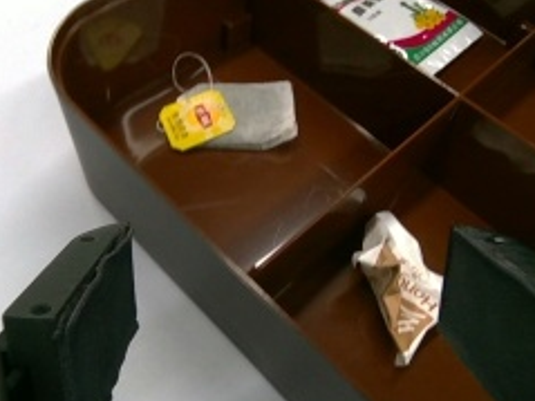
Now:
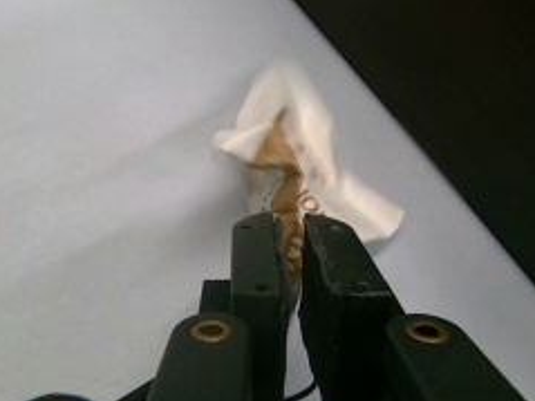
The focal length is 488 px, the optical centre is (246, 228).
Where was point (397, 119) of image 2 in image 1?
[201, 310]
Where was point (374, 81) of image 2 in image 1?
[181, 286]
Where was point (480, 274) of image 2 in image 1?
out of view
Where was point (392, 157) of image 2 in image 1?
[198, 339]
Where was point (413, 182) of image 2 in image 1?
[214, 356]
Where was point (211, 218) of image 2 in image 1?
out of view
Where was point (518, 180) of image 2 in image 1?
[261, 354]
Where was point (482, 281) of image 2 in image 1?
out of view
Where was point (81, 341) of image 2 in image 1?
out of view
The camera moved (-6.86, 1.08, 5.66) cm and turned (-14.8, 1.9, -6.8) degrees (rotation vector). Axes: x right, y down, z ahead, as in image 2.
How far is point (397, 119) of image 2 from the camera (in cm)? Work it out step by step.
Match in image 1: (201, 310)
Lens distortion: small
With the camera's turn undone = (201, 310) rotated by (14.8, -1.9, 6.8) degrees = (183, 177)
Shift in x = 183 - 397 = -214 px
Pixels from centre = 183 - 246 = -63 px
Depth = (focal length * move right - pixels from centre * move ahead) / shift = (488 * (-6.86) - (-63) * 5.66) / (-214) = (-3347.68 - (-356.58)) / (-214) = -2991.1 / (-214) = 14.0 cm
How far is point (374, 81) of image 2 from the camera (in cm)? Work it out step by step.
Match in image 1: (181, 286)
Lens distortion: small
With the camera's turn undone = (181, 286) rotated by (14.8, -1.9, 6.8) degrees = (165, 150)
Shift in x = 165 - 374 = -209 px
Pixels from centre = 165 - 246 = -81 px
Depth = (focal length * move right - pixels from centre * move ahead) / shift = (488 * (-6.86) - (-81) * 5.66) / (-209) = (-3347.68 - (-458.46)) / (-209) = -2889.22 / (-209) = 13.8 cm
